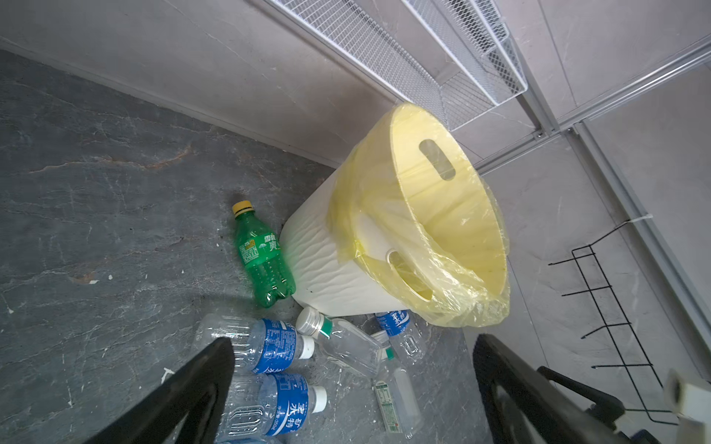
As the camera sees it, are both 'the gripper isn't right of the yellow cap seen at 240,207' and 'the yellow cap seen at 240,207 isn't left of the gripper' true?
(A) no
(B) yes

A

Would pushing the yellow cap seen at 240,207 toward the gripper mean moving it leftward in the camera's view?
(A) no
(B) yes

A

